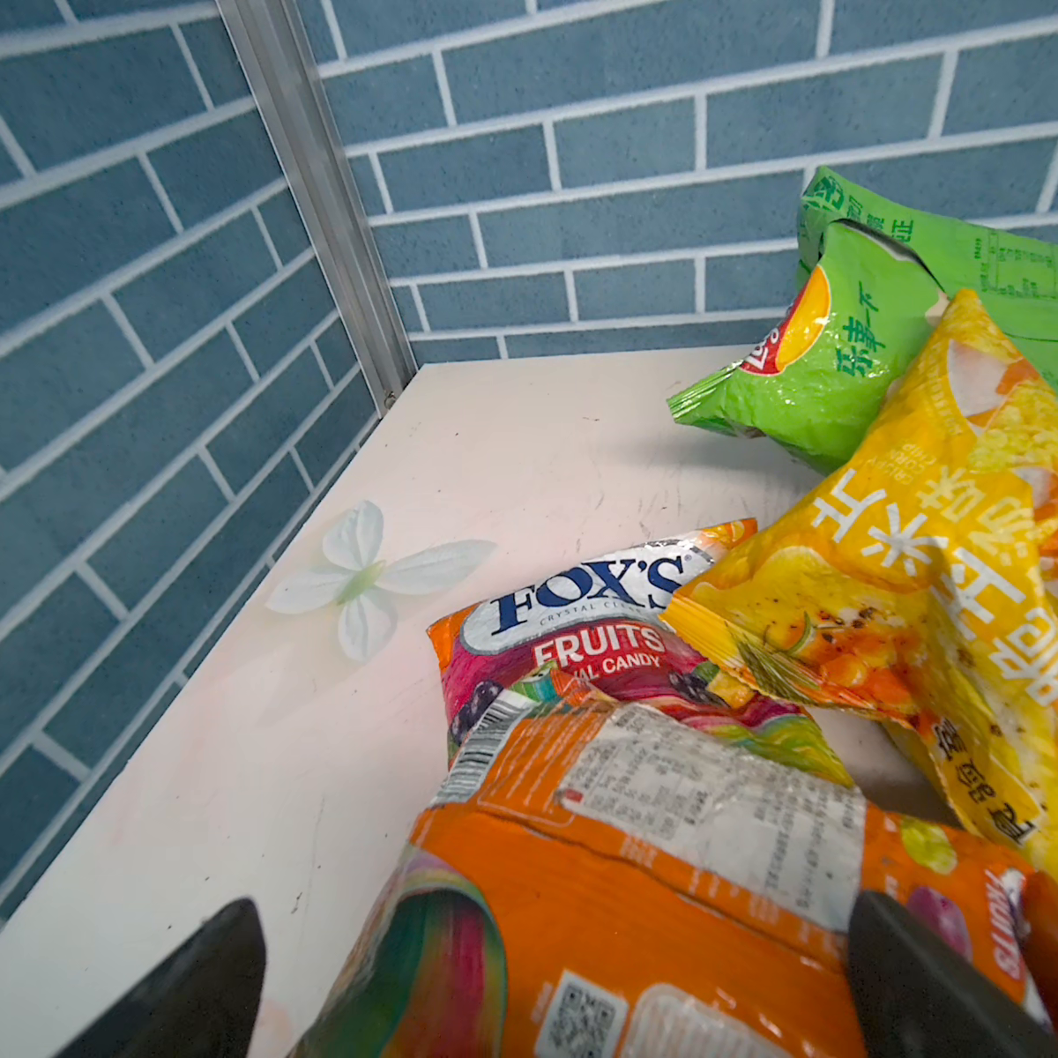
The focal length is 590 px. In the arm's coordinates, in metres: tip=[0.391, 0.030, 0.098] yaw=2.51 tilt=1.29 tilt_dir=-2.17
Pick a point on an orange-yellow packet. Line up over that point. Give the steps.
Orange-yellow packet: pixel (618, 897)
Going straight down, the gripper lands at: (554, 941)
Error right in the picture ≈ 0.012 m
Error up in the picture ≈ 0.006 m
Picture right, in the arm's axes = (cos(yaw), sin(yaw)) = (cos(2.51), sin(2.51)) = (-0.807, 0.590)
Picture up, in the arm's axes = (-sin(yaw), cos(yaw)) = (-0.590, -0.807)
Move = error right × picture right + error up × picture up = 0.012 × (-0.807, 0.590) + 0.006 × (-0.590, -0.807) = (-0.013, 0.002) m
Goal = tip + move = (0.391, 0.030) + (-0.013, 0.002) = (0.378, 0.032) m
Length of the move = √((-0.013)² + 0.002²) = 0.013 m
Lined up before the move (within 0.02 m)? 0.013 < 0.02, so yes
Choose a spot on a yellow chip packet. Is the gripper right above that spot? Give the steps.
Yellow chip packet: pixel (983, 570)
Going straight down, the gripper lands at: (554, 941)
Error right in the picture ≈ 0.102 m
Error up in the picture ≈ 0.065 m
Picture right, in the arm's axes = (cos(yaw), sin(yaw)) = (cos(2.51), sin(2.51)) = (-0.807, 0.590)
Picture up, in the arm's axes = (-sin(yaw), cos(yaw)) = (-0.590, -0.807)
Move = error right × picture right + error up × picture up = 0.102 × (-0.807, 0.590) + 0.065 × (-0.590, -0.807) = (-0.121, 0.008) m
Goal = tip + move = (0.391, 0.030) + (-0.121, 0.008) = (0.270, 0.038) m
Length of the move = √((-0.121)² + 0.008²) = 0.121 m
Lined up (within 0.02 m)? 0.121 ≥ 0.02, so no
